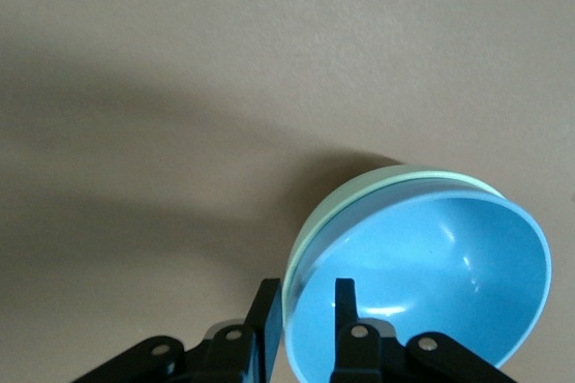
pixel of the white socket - No white socket in this image.
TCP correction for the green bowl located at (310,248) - Right 0.0 cm / up 1.8 cm.
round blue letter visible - No.
